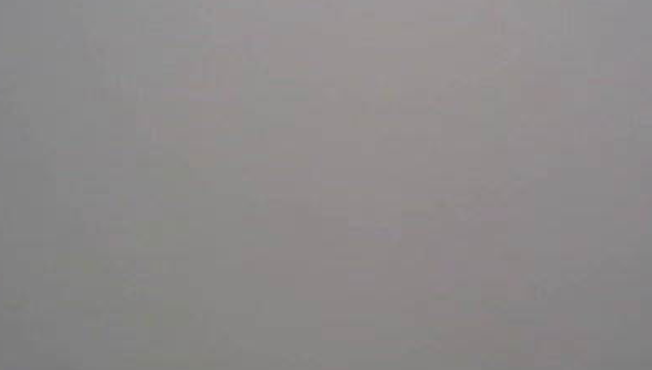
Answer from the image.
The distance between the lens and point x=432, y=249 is 65.1 centimeters.
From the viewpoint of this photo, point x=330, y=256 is 63.6 centimeters away.
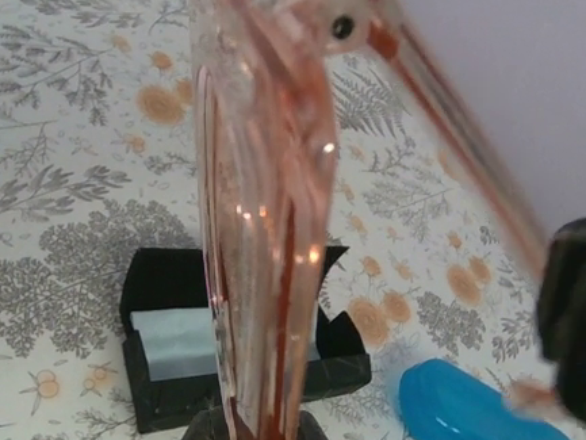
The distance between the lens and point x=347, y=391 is 39.8 centimeters.
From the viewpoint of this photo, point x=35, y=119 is 38.9 centimeters away.
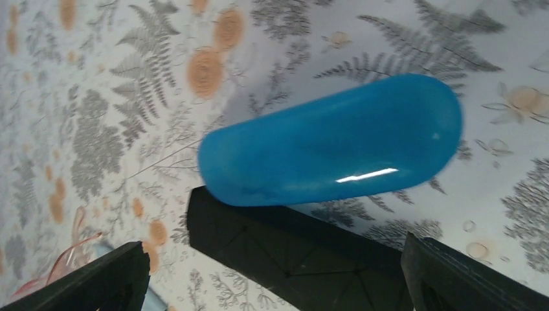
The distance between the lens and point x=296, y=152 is 15.4 centimeters.
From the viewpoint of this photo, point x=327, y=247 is 16.2 centimeters away.
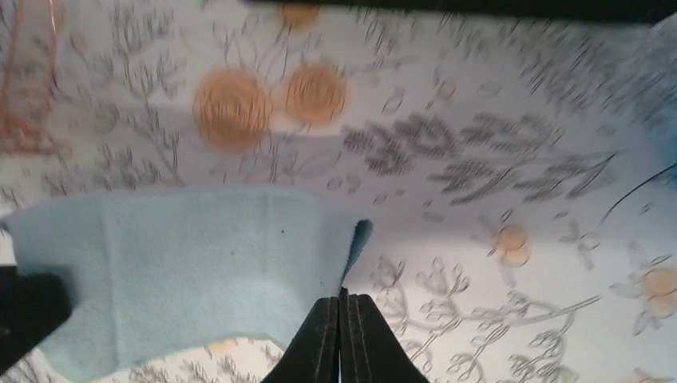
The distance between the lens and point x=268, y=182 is 15.9 centimeters.
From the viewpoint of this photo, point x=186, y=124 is 16.4 centimeters away.
